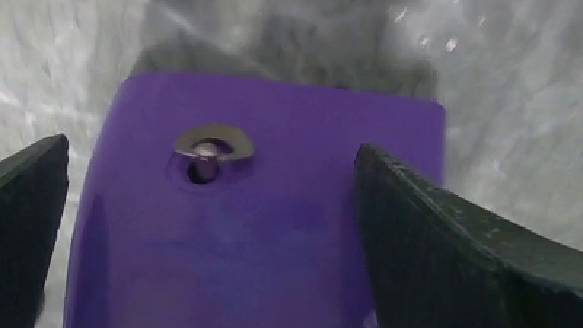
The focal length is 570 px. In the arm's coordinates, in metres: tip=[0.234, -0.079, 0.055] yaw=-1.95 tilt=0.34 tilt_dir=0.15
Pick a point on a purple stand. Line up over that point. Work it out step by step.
Purple stand: pixel (249, 286)
Where the gripper would land: (225, 108)
Error right in the picture ≈ 0.015 m
Error up in the picture ≈ -0.023 m
Picture right, in the arm's axes = (cos(yaw), sin(yaw)) = (cos(-1.95), sin(-1.95)) = (-0.370, -0.929)
Picture up, in the arm's axes = (-sin(yaw), cos(yaw)) = (0.929, -0.370)
Move = error right × picture right + error up × picture up = 0.015 × (-0.370, -0.929) + (-0.023) × (0.929, -0.370) = (-0.027, -0.005) m
Target = tip + move = (0.234, -0.079) + (-0.027, -0.005) = (0.207, -0.084) m
Distance to move = √((-0.027)² + (-0.005)²) = 0.027 m
Already lined up (within 0.02 m)? 0.027 ≥ 0.02, so no
